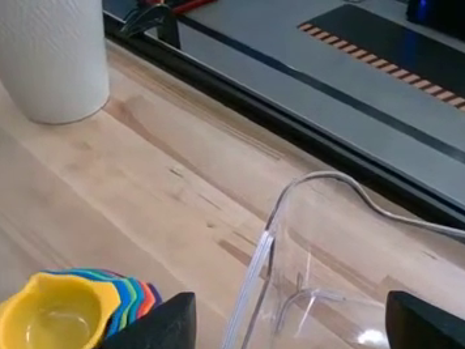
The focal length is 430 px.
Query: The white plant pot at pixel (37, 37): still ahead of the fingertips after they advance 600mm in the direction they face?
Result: no
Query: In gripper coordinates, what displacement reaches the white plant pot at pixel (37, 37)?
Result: left by 196mm, up by 87mm, forward by 293mm
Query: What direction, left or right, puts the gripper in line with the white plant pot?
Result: left
